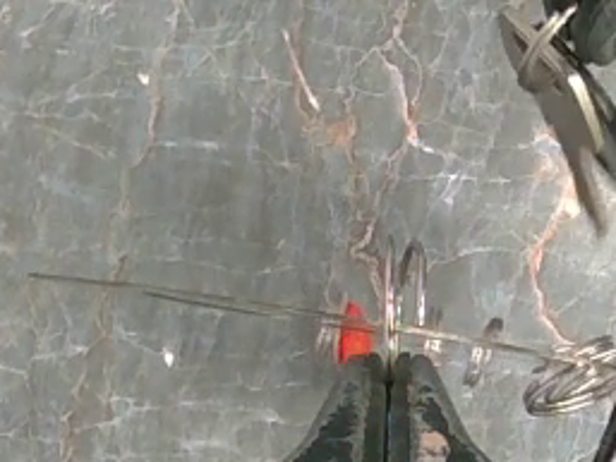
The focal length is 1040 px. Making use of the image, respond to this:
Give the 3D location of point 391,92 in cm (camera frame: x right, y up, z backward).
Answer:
(3.3, 5.3, -39.6)

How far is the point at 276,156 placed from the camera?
39.5 centimetres

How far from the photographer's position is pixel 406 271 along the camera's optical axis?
38.7 centimetres

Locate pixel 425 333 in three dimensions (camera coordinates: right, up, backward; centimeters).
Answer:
(4.4, -3.8, -37.7)

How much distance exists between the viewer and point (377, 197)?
15.40 inches

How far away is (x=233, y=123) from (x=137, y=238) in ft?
0.184

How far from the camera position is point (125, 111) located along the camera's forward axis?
39.9 cm

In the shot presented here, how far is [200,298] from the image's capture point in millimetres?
389

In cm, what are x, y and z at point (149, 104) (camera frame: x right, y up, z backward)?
(-5.9, 4.8, -39.9)

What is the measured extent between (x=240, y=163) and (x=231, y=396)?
8.7 centimetres

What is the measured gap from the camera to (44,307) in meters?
0.391

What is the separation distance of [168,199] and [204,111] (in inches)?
1.43

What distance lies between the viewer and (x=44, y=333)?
39.0 centimetres

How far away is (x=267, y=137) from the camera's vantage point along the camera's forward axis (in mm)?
396

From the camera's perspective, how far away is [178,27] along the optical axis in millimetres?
403
